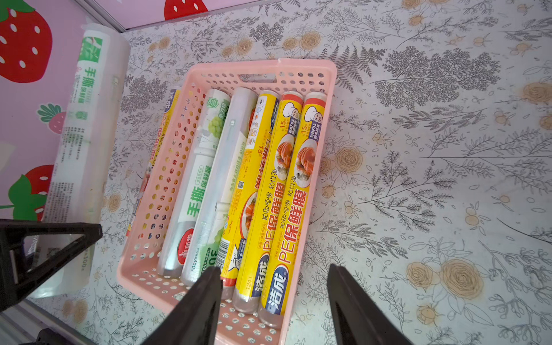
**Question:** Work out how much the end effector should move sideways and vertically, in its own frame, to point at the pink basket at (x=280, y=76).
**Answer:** Right: 1.0 centimetres, then up: 7.5 centimetres

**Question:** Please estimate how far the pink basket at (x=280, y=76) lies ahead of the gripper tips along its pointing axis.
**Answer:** 26.8 centimetres

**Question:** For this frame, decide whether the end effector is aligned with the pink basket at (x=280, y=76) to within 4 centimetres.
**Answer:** Nope

